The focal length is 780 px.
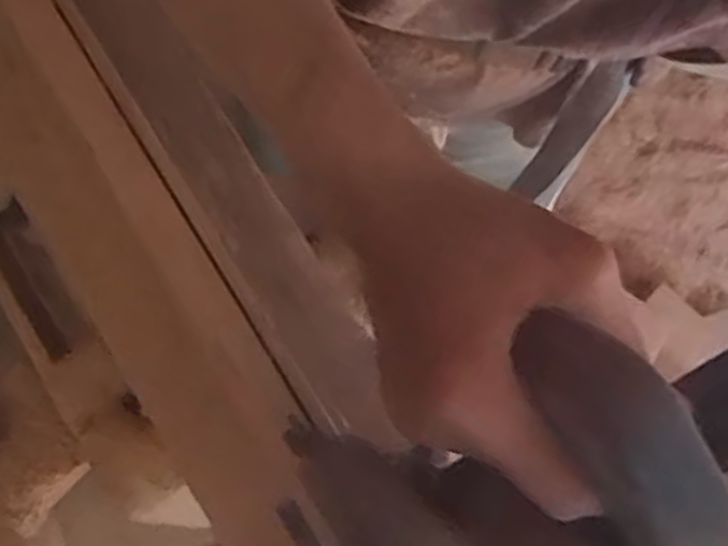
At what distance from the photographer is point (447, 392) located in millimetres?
248

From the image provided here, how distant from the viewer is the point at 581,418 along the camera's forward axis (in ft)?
0.79

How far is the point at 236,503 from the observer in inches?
21.59

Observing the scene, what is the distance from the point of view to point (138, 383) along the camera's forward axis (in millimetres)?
560

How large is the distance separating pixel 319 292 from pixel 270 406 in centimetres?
12.9

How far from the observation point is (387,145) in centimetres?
28.0

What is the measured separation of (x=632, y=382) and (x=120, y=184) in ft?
1.15

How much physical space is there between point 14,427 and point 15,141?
0.24 metres

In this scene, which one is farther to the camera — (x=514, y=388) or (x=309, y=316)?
(x=309, y=316)

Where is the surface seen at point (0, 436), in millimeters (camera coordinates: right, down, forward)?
(-303, 135, 638)

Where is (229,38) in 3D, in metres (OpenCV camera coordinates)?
(-0.057, -0.099, 0.318)

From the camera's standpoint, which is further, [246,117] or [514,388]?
[246,117]

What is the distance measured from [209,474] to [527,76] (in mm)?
345

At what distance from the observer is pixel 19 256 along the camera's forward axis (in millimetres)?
664

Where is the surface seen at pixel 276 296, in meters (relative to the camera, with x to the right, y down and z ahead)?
(-0.062, 0.015, 0.538)

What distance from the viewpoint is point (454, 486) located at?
409mm

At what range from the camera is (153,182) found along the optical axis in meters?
0.48

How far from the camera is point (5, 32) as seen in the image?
61.6 cm

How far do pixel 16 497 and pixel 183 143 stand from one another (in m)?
0.32

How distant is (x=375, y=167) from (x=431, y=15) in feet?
0.45
